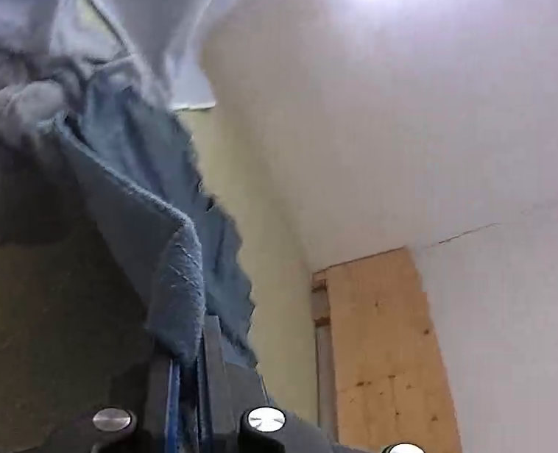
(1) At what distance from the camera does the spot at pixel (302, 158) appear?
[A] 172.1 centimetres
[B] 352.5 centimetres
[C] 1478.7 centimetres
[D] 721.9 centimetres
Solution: [A] 172.1 centimetres
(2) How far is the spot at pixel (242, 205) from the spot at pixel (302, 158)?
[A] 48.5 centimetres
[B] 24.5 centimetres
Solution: [A] 48.5 centimetres
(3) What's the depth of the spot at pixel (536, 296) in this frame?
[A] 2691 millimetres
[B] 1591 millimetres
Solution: [B] 1591 millimetres
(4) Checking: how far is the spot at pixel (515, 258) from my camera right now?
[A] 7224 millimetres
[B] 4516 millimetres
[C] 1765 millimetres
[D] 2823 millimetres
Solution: [C] 1765 millimetres
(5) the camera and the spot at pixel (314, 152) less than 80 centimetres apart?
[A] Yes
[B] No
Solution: [B] No
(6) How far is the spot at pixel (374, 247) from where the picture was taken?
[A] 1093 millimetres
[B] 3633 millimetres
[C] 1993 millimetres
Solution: [C] 1993 millimetres
